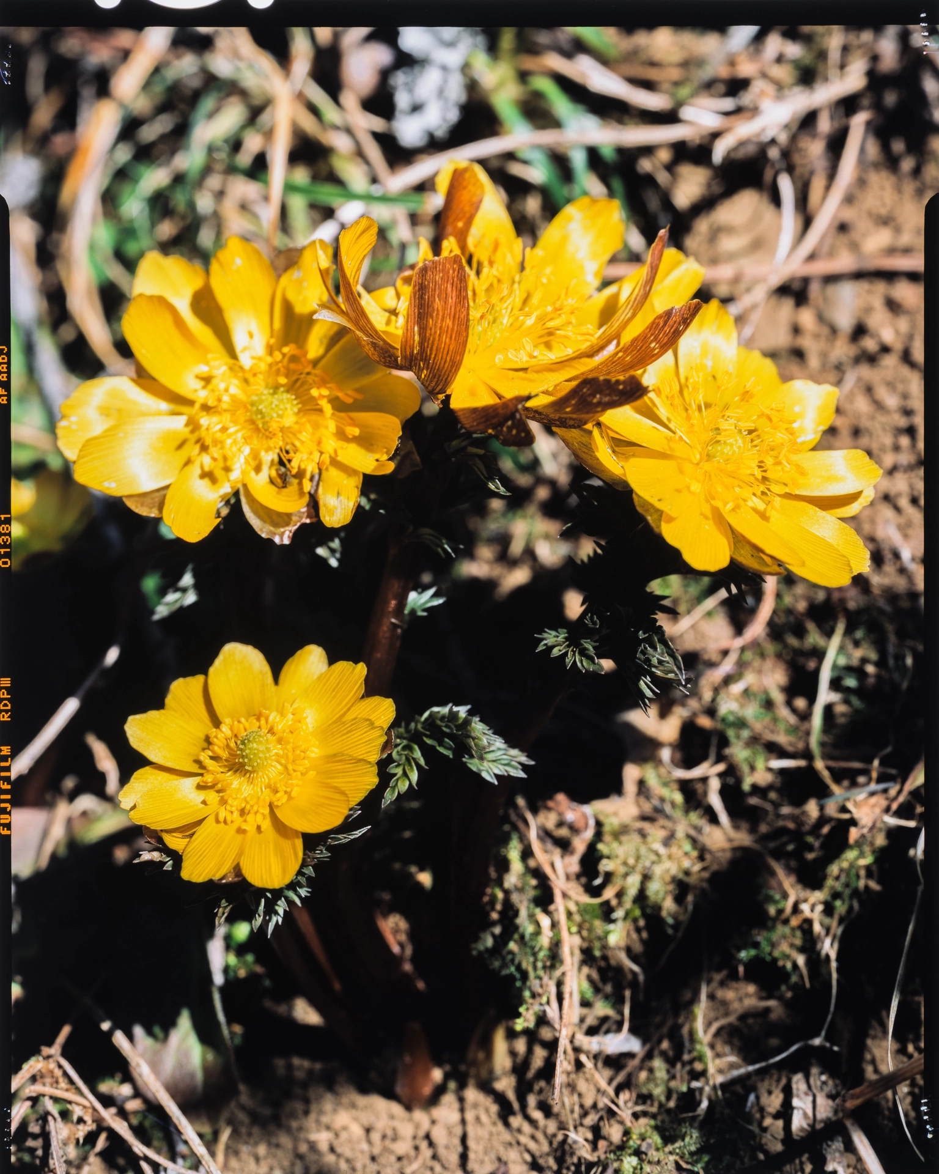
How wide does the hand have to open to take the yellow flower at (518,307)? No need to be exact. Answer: To grasp the yellow flower at (518,307), the gripper must open about 38 millimeters.
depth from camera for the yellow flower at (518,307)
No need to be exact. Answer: The estimated depth of the yellow flower at (518,307) from the camera is 131 millimeters.
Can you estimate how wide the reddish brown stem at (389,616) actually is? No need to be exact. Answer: The real width of the reddish brown stem at (389,616) is roughly 3 millimeters.
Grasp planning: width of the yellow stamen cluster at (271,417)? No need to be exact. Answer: From the image, the width of the yellow stamen cluster at (271,417) is estimated at 18 millimeters.
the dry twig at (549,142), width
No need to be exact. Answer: Side to side, the width of the dry twig at (549,142) is about 3 millimeters.
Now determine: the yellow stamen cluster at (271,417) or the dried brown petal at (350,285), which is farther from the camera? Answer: Between the yellow stamen cluster at (271,417) and the dried brown petal at (350,285), the greater distance from the camera belongs to the yellow stamen cluster.
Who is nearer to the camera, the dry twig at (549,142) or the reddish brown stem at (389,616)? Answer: Comparing how far the dry twig at (549,142) and the reddish brown stem at (389,616) are from the camera, the nearer is the reddish brown stem.
